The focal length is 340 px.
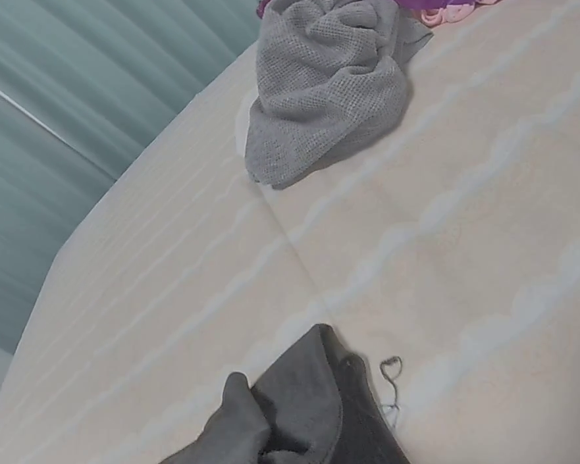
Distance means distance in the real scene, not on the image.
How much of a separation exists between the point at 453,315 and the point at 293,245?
13.2cm

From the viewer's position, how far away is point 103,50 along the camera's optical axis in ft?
3.94

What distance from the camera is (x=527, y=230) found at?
0.15 meters

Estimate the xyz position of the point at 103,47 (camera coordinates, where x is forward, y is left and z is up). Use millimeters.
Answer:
(1197, 707, 771)

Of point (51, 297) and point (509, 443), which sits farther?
point (51, 297)

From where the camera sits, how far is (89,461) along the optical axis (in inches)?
9.27

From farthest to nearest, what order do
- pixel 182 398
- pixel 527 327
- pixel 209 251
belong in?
pixel 209 251, pixel 182 398, pixel 527 327

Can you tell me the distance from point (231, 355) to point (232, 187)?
0.719ft

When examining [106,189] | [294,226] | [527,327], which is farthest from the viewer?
[106,189]

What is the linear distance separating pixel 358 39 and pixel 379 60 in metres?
0.03

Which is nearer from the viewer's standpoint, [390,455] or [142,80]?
[390,455]

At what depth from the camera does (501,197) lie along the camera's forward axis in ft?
0.57

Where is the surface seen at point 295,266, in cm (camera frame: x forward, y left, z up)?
(23.8, -0.4, -2.4)

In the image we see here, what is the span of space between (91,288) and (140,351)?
32.5 cm

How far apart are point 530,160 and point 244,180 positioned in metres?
0.28

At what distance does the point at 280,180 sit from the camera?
31.0cm

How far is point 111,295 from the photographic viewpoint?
1.467 feet

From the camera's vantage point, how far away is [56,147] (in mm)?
1338

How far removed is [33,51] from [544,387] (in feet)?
5.61

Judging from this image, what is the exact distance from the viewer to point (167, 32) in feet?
4.06

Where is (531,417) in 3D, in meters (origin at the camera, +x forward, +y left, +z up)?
(0.101, -0.093, -0.063)

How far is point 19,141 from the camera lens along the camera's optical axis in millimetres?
1267

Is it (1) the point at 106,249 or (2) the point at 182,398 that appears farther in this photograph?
(1) the point at 106,249
